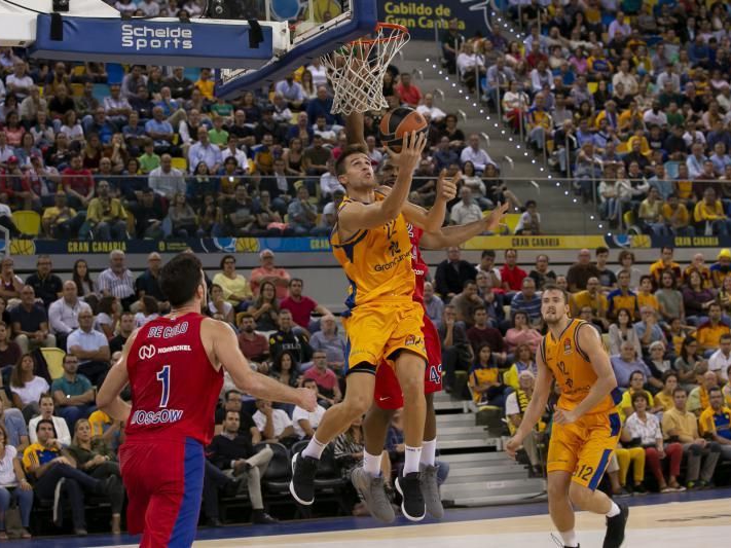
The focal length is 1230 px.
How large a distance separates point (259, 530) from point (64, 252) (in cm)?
555

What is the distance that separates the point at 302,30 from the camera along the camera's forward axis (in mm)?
9860

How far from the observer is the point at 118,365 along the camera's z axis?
6.37 metres

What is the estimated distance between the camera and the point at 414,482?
7.90 m

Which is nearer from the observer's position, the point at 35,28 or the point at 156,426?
the point at 156,426

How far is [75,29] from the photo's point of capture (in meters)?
9.28

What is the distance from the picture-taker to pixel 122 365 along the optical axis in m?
6.36

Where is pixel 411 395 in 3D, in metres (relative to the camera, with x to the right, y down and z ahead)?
(0.29, 0.77, 7.77)

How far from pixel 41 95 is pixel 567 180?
340 inches

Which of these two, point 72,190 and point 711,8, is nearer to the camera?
point 72,190

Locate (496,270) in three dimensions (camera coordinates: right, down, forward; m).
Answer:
(2.02, -0.05, 18.97)

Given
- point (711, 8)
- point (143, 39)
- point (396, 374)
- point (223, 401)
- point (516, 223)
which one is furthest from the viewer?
point (711, 8)

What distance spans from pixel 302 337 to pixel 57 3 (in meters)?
7.34

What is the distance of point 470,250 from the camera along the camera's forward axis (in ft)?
66.8

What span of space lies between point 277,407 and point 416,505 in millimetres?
7296

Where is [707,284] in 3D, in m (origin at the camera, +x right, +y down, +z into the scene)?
(5.63, 0.17, 20.08)

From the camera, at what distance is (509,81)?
81.0 feet

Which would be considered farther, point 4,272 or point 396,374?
point 4,272

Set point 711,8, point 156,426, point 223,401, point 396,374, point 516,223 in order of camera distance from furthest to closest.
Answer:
point 711,8, point 516,223, point 223,401, point 396,374, point 156,426

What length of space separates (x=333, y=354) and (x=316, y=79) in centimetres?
798

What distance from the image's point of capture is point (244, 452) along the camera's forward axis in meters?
14.2

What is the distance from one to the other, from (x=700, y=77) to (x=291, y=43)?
18899 mm

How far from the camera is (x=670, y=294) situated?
19182 millimetres
